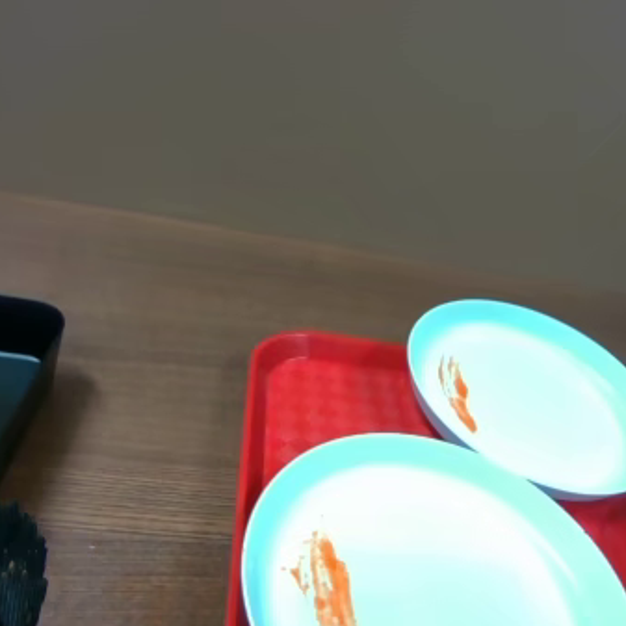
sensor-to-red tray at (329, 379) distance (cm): 41.6
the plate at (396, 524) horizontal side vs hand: right
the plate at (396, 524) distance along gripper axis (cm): 16.9
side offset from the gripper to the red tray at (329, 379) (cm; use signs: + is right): -0.8
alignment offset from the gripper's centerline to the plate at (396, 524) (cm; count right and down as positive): [3.0, 16.1]
